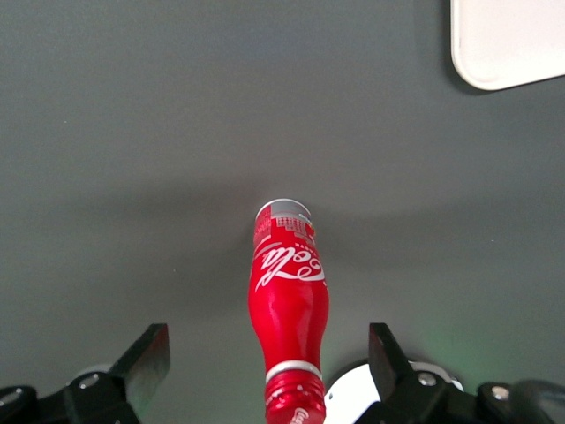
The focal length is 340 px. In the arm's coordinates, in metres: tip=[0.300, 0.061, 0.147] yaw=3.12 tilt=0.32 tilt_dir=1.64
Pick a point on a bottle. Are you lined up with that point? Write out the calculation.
Bottle: pixel (289, 291)
Going straight down, the gripper lands at: (267, 260)
Offset right in the image: about 0.012 m
Offset up in the image: about -0.005 m
Image right, in the arm's axes = (cos(yaw), sin(yaw)) = (cos(3.12), sin(3.12)) = (-1.000, 0.022)
Image up, in the arm's axes = (-sin(yaw), cos(yaw)) = (-0.022, -1.000)
Move = offset right * image right + offset up * image up = 0.012 * (-1.000, 0.022) + (-0.005) * (-0.022, -1.000) = (-0.012, 0.005) m
Goal = tip + move = (0.300, 0.061) + (-0.012, 0.005) = (0.288, 0.066) m
Distance to move = sqrt((-0.012)^2 + 0.005^2) = 0.013 m
Lined up (within 0.02 m)? 0.013 < 0.02, so yes
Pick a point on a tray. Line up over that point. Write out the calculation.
Tray: pixel (508, 39)
Going straight down, the gripper lands at: (267, 260)
Offset right in the image: about 0.180 m
Offset up in the image: about 0.120 m
Image right, in the arm's axes = (cos(yaw), sin(yaw)) = (cos(3.12), sin(3.12)) = (-1.000, 0.022)
Image up, in the arm's axes = (-sin(yaw), cos(yaw)) = (-0.022, -1.000)
Move = offset right * image right + offset up * image up = 0.180 * (-1.000, 0.022) + 0.120 * (-0.022, -1.000) = (-0.183, -0.116) m
Goal = tip + move = (0.300, 0.061) + (-0.183, -0.116) = (0.117, -0.055) m
Distance to move = sqrt((-0.183)^2 + (-0.116)^2) = 0.217 m
Already lined up (within 0.02 m)? 0.217 >= 0.02, so no
